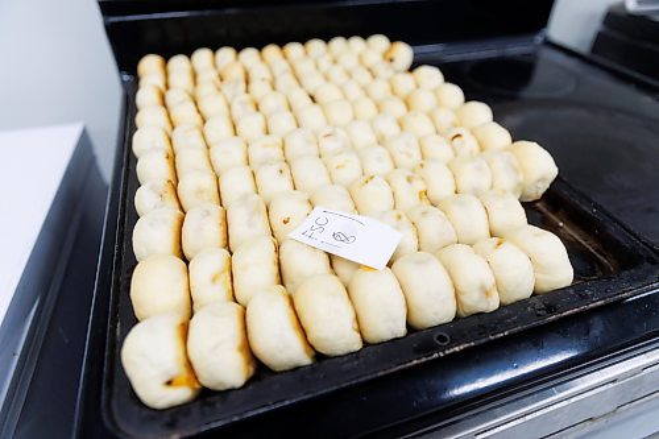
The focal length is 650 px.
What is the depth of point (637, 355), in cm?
42.3
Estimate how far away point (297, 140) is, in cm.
54.0
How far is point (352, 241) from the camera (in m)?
0.41
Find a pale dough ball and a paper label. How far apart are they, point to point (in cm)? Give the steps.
Pale dough ball: at (160, 363), depth ≈ 35.2 cm
Paper label: at (348, 236), depth ≈ 41.8 cm
Difference in the image plane ≈ 12.4 cm
Depth difference = 41.8 - 35.2 = 6.6 cm
Total distance = √(difference in the image plane² + depth difference²) = √(12.4² + 6.6²) = 14.0 cm
